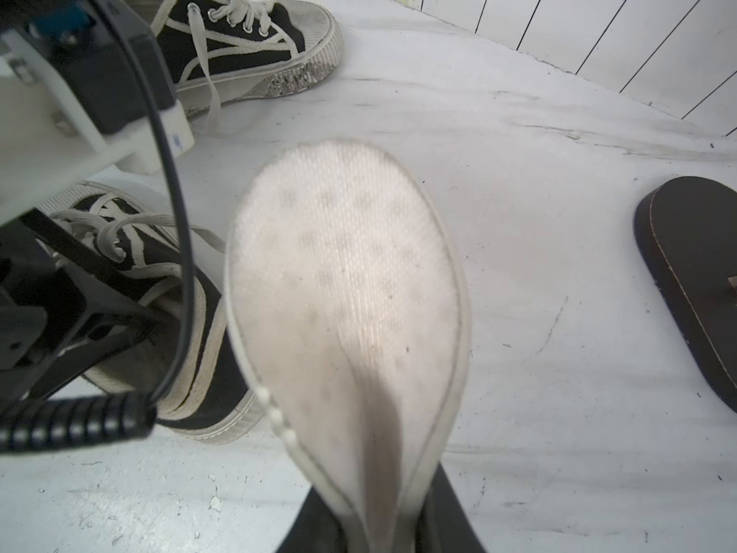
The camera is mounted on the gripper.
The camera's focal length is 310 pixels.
Query: Which one's further back, point (476,444) or point (118,50)? Answer in JSON.
Result: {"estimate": "point (476,444)"}
Query: How far is point (723,280) located from point (703,119) in inches? Answer in JSON.
Result: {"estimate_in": 8.5}
Query: What's the range from the camera to point (703,119) in inches? Answer in JSON.
Result: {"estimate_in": 13.8}
Query: Camera-to-point (47,56) range in inches? Answer in JSON.
Result: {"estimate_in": 3.5}
Query: the depth at point (581,273) in inches? Answer in JSON.
Result: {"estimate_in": 11.0}
Query: Depth to point (629,483), please. Give it in inches. Answer in JSON.
Result: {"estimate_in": 8.7}
Query: please estimate depth for point (723,280)
Give it in inches. Answer in JSON.
Result: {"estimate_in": 10.3}
